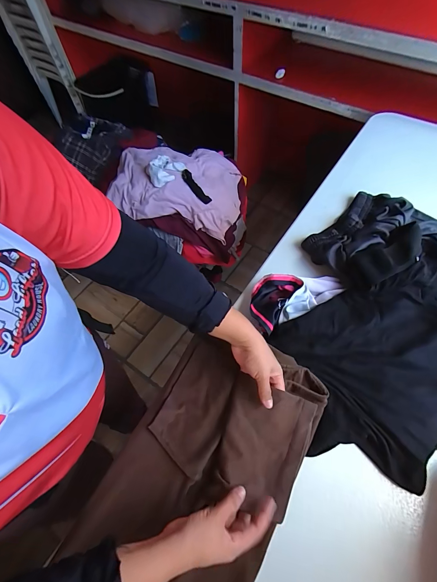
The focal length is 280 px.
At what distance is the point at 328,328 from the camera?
0.508 meters

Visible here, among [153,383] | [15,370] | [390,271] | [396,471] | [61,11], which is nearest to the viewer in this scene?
[15,370]

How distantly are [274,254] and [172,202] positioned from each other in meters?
0.464

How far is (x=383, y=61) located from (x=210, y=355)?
121.1 centimetres

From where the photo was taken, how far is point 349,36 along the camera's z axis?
84.9 centimetres

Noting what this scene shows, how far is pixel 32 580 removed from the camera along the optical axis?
0.888ft

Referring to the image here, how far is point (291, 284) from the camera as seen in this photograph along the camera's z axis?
573mm

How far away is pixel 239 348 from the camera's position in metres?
0.454

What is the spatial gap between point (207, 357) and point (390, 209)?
1.769 ft

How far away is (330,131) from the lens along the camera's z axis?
46.76 inches

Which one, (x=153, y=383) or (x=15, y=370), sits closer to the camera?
(x=15, y=370)

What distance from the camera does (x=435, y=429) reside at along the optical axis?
18.27 inches

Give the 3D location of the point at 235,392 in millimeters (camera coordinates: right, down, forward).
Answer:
(29, 175, 479)

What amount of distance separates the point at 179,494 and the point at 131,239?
0.387 meters

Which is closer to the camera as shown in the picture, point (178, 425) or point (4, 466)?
point (4, 466)

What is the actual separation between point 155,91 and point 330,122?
119.2 cm

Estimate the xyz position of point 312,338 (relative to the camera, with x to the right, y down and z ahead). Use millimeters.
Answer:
(170, 86, 505)

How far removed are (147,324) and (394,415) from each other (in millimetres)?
1101

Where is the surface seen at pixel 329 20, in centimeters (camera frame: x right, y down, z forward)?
(33.2, -80.7, 83.1)

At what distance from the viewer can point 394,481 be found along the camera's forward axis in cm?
43.6

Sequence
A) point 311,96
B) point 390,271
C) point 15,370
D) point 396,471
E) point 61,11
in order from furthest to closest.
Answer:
point 61,11 → point 311,96 → point 390,271 → point 396,471 → point 15,370

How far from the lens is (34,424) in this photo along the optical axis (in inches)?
9.71

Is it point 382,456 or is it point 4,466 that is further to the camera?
point 382,456
